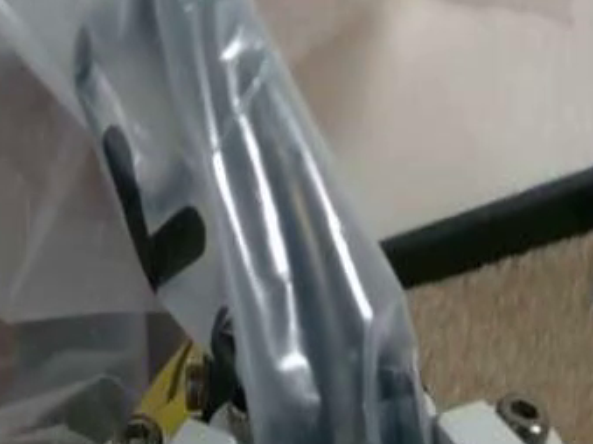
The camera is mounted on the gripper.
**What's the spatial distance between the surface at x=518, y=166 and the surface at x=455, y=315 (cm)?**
10.0 centimeters

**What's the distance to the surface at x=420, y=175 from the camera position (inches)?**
17.4 inches

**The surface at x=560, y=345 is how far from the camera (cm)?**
43.4 centimeters

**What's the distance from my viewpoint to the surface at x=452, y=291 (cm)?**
48.6 centimeters

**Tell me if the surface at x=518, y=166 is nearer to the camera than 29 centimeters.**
no

